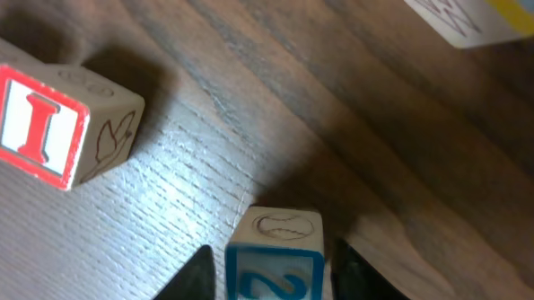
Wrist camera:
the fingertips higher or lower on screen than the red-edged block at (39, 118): Lower.
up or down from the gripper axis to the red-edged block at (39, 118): Up.
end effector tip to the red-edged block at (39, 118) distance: 8.2 centimetres.
